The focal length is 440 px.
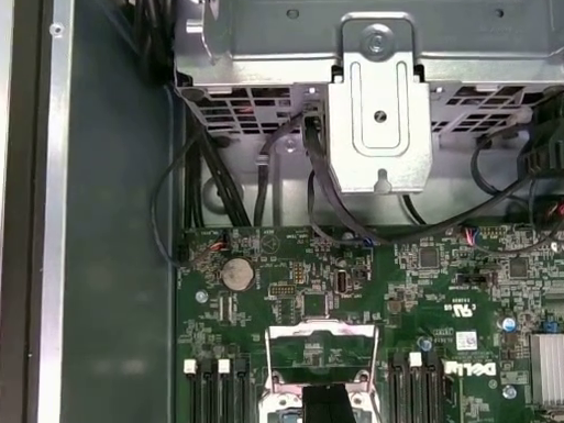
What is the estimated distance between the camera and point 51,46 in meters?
0.14

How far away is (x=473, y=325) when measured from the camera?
0.888ft

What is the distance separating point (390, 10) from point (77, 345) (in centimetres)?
19.6

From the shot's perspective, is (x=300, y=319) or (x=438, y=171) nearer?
(x=300, y=319)

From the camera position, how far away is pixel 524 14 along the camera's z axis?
20.7 centimetres

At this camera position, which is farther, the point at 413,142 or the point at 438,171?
the point at 438,171

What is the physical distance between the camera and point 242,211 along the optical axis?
0.30m

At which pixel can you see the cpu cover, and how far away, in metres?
(322, 334), 0.274 metres

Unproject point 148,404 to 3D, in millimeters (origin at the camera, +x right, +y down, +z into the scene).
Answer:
(-72, 105, 235)

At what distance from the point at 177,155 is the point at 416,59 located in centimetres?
14.7

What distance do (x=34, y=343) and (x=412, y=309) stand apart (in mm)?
213

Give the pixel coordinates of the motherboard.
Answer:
(479, 288)

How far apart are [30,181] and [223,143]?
0.576 feet

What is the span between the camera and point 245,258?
277 mm

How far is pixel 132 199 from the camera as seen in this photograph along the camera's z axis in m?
0.21

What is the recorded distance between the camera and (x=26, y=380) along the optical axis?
13.0 cm

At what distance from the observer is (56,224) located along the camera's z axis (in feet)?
0.44

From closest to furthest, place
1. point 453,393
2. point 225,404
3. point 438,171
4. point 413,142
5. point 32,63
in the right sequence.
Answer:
point 32,63, point 413,142, point 453,393, point 225,404, point 438,171

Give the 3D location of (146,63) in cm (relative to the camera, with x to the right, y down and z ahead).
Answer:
(-6.8, -7.4, 22.3)
